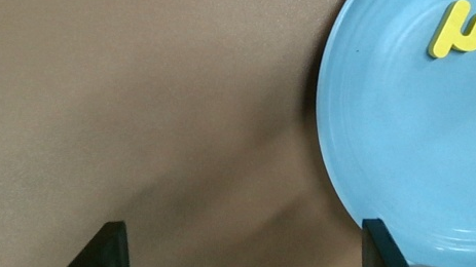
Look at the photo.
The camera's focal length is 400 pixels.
[request] I need to center on the blue plate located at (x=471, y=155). Shift left or right?
1: left
2: right
[reply] 2: right
[request] Does reaching the yellow letter mean moving the hand left or right?
1: right
2: left
[reply] 1: right
[request] To aim at the blue plate, must I shift up or down in what my camera sees?
1: up
2: down
[reply] 1: up
[request] Measured only along the gripper's pointing direction, how far away from the fingertips is the yellow letter?
1: 0.03 m
2: 0.05 m
[reply] 2: 0.05 m
[request] how much further forward from the jaw tips to the blue plate
1: 0.12 m
2: 0.25 m
3: 0.06 m
4: 0.52 m
[reply] 3: 0.06 m
[request] If I want the jaws centered on the yellow letter vertically in the wrist view, how far up or down do I go?
1: 0.08 m up
2: 0.08 m down
[reply] 1: 0.08 m up
